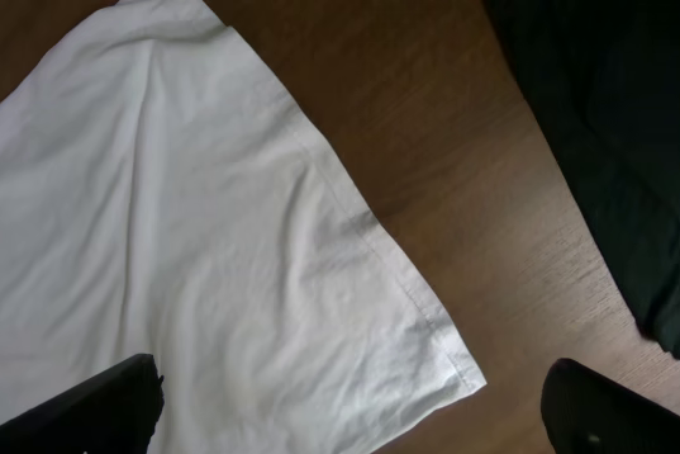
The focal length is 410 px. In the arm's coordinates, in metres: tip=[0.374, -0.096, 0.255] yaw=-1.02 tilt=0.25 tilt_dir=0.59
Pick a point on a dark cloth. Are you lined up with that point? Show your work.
Dark cloth: at (635, 165)
Where the gripper would land: (355, 213)
Offset right in the image ≈ 0.231 m
Offset up in the image ≈ 0.042 m
Image right, in the arm's axes = (cos(yaw), sin(yaw)) = (cos(-1.02), sin(-1.02)) = (0.523, -0.852)
Image up, in the arm's axes = (-sin(yaw), cos(yaw)) = (0.852, 0.523)
Move = offset right × image right + offset up × image up = 0.231 × (0.523, -0.852) + 0.042 × (0.852, 0.523) = (0.157, -0.175) m
Target = tip + move = (0.374, -0.096) + (0.157, -0.175) = (0.531, -0.271) m
Length of the move = √(0.157² + (-0.175)²) = 0.235 m
Lined up (within 0.02 m)? 0.235 ≥ 0.02, so no
